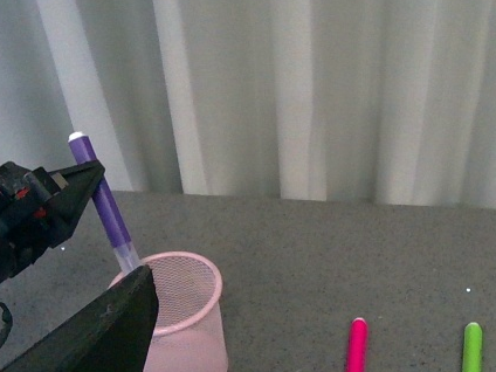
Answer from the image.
To bring the tool in line with the cup, nudge it left.
From the current fingertip position, the pink pen seen at (357, 336) is reached by moving 0.043m to the right, 0.274m down and 0.225m forward.
In this camera frame, the fingers aim at the green pen seen at (472, 336) once they move down.
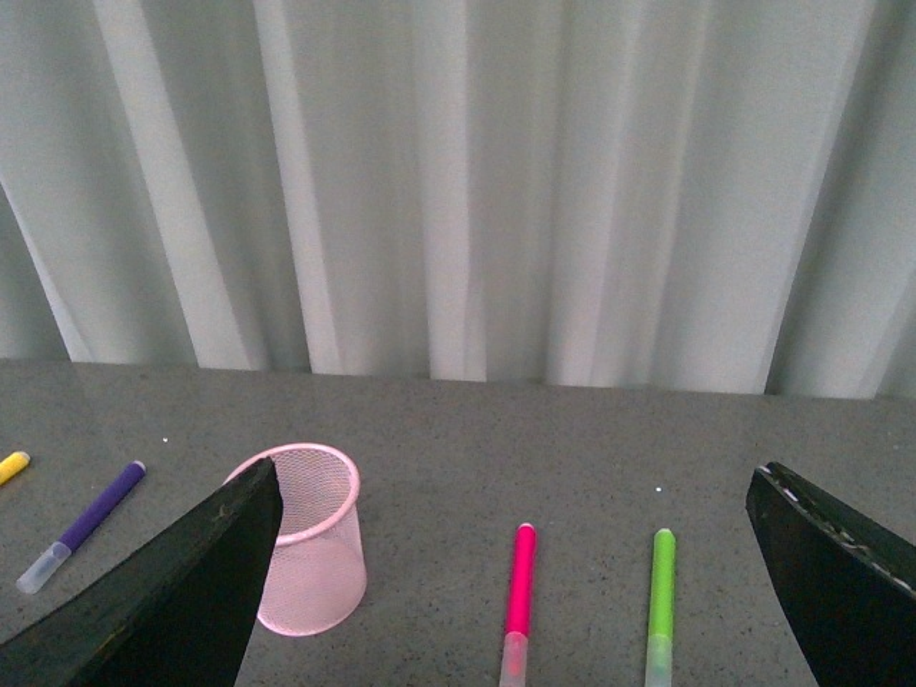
To bring the tool in line with the green pen seen at (660, 647), nudge it right.
From the current fingertip position, the pink pen seen at (525, 537) is reached by moving 0.044m to the right, 0.278m down and 0.235m forward.
In this camera frame, the fingers aim at the green pen seen at (660, 647) once they move down.
